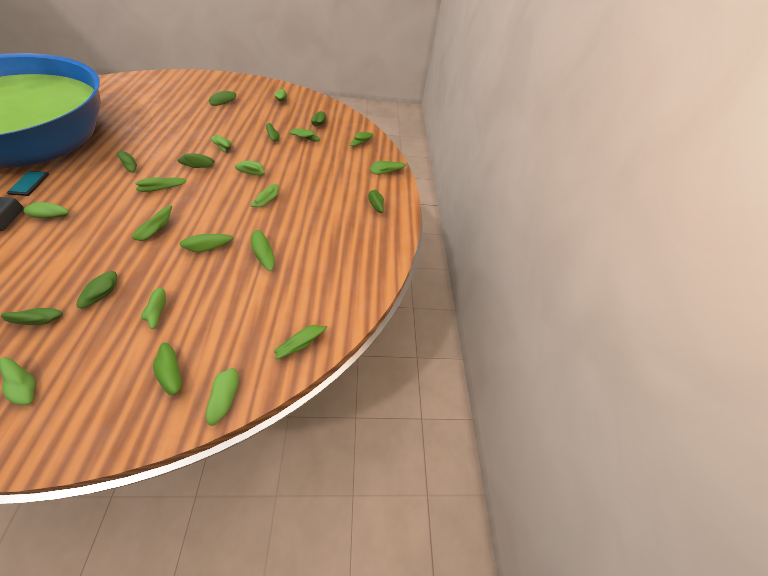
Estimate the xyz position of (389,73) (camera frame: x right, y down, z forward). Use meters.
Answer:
(0.051, -1.990, 3.108)

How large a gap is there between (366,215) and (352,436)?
0.945 metres

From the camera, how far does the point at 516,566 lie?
1.102 m

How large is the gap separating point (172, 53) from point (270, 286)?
3239mm

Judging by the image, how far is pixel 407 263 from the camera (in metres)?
1.098

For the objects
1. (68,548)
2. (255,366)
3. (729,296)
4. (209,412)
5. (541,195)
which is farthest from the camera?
(68,548)

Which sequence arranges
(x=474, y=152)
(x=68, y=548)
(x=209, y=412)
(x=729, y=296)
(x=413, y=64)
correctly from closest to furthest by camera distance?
(x=729, y=296), (x=209, y=412), (x=68, y=548), (x=474, y=152), (x=413, y=64)

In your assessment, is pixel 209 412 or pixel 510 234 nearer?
pixel 209 412

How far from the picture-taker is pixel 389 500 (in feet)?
4.377

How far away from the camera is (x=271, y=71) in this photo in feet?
10.115

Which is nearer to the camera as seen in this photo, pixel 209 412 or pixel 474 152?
pixel 209 412

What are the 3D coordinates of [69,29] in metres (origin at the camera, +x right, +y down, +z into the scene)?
(-2.638, -2.168, 2.811)

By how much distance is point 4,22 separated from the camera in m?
2.767

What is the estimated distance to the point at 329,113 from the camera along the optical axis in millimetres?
1612

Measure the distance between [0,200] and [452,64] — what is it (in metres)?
2.367

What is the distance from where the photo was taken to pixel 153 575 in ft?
3.735

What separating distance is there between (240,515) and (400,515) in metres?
0.606

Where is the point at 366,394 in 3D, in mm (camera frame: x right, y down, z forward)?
(-82, 500, 1574)

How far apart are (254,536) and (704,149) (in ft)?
5.462

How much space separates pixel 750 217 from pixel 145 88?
2.156 meters

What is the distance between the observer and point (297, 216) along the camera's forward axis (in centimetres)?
117.6

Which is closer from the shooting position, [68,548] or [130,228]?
[130,228]

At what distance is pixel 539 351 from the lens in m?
1.030
